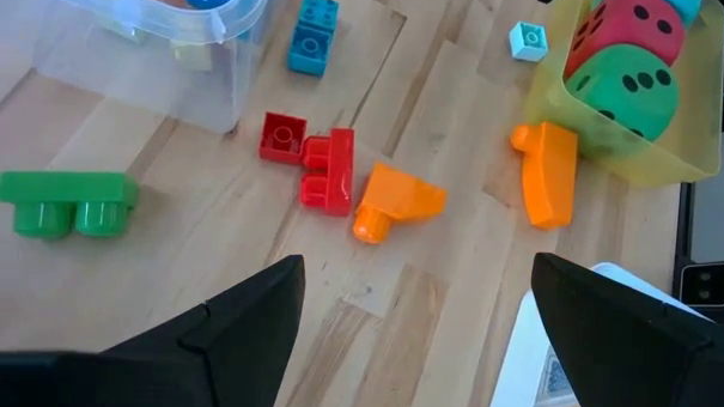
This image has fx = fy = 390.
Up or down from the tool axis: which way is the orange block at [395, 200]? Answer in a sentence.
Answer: In the tool frame, the vertical direction toward the orange block at [395, 200] is down.
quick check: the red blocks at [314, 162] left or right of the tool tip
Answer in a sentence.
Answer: The side of the gripper that the red blocks at [314, 162] is on is the left.
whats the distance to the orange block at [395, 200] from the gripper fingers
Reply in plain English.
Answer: Straight-line range from the fingertips to the orange block at [395, 200]: 19.1 centimeters.
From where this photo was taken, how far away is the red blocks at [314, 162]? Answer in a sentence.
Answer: From the viewpoint of this photo, the red blocks at [314, 162] are 30.2 centimeters away.
